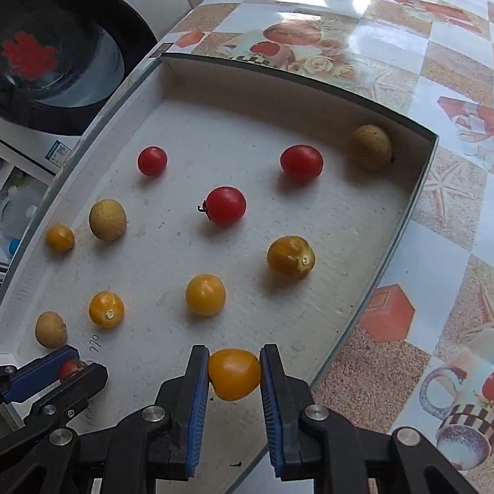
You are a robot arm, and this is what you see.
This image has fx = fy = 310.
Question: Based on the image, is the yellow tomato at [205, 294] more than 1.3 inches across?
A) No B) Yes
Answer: A)

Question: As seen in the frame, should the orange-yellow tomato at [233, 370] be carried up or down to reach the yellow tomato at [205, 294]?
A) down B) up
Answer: B)

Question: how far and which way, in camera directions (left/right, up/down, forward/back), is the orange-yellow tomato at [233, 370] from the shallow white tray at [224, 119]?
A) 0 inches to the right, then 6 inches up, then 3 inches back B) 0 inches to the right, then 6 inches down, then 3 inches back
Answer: B)

